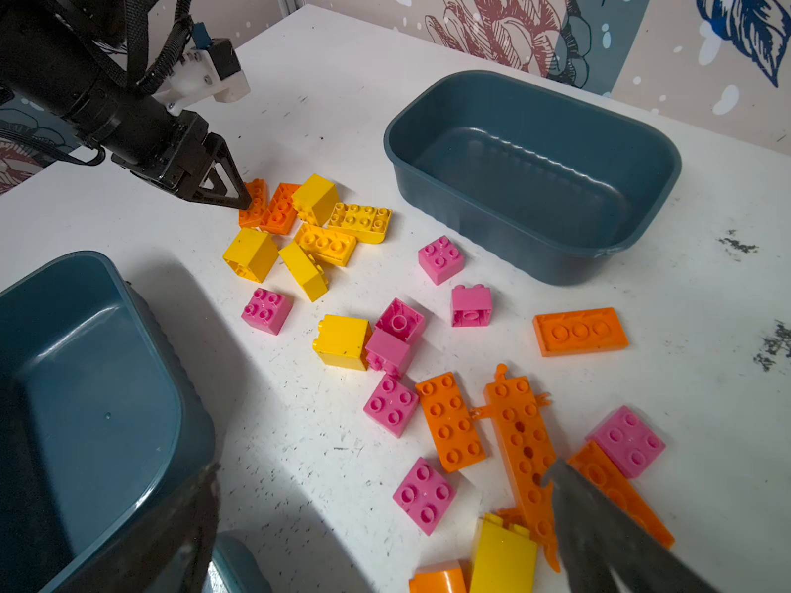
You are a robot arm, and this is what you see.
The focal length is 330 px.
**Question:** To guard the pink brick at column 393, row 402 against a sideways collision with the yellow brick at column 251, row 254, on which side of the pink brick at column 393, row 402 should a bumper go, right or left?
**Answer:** Left

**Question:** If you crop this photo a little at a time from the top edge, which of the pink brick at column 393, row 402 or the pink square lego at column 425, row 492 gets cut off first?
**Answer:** The pink brick

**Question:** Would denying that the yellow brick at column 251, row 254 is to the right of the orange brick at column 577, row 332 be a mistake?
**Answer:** No

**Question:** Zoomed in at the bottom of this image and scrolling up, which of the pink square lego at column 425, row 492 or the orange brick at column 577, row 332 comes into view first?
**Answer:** The pink square lego

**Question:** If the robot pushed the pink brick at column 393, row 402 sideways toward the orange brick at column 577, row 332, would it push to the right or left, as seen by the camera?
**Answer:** Right

